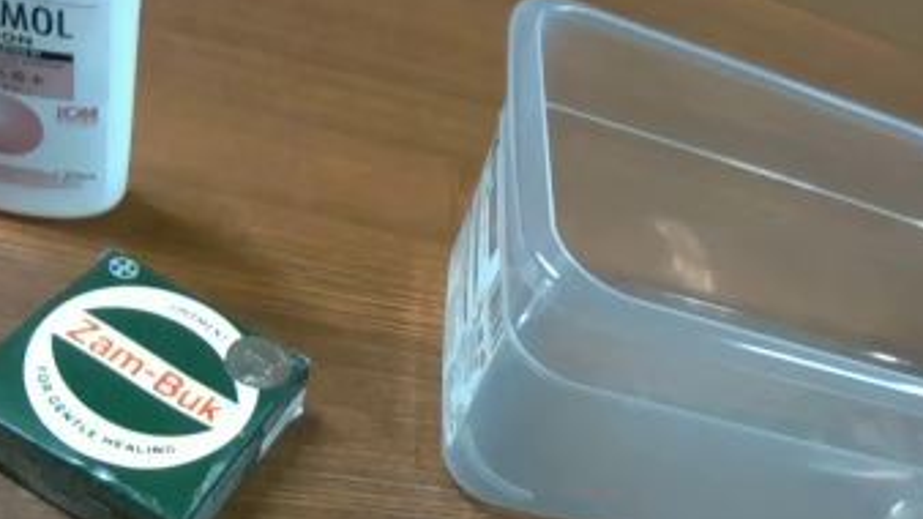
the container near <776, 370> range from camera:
8.1 in
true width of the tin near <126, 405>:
2.6 in
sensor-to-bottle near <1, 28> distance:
8.7 in
